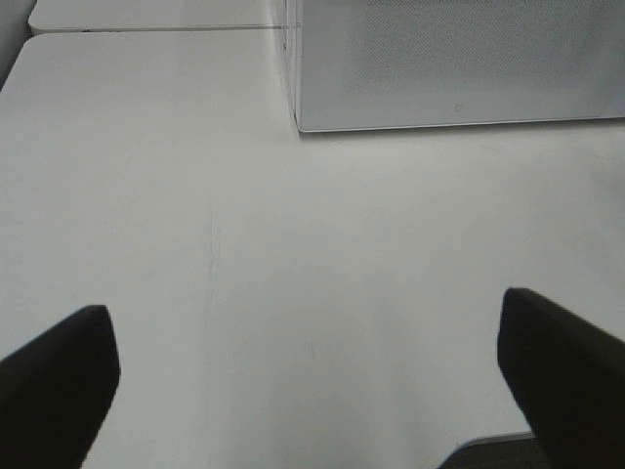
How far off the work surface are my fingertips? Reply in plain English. The tool tip's height over the work surface is 9.4 inches.
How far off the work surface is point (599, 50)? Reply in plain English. Point (599, 50) is 3.9 inches above the work surface.
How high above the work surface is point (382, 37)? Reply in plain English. Relative to the work surface, the height of point (382, 37) is 4.7 inches.
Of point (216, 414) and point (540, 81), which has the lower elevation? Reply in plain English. The one that's lower is point (216, 414).
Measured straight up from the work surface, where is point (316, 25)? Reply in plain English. Relative to the work surface, the height of point (316, 25) is 5.2 inches.
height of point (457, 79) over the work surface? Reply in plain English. Measured up from the work surface, point (457, 79) is at 2.8 inches.
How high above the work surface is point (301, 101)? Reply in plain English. Relative to the work surface, the height of point (301, 101) is 2.0 inches.
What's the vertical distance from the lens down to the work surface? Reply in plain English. The lens's height over the work surface is 13.8 inches.
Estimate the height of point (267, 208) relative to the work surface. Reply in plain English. Measured up from the work surface, point (267, 208) is at 0.0 inches.
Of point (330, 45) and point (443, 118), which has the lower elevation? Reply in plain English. The one that's lower is point (443, 118).
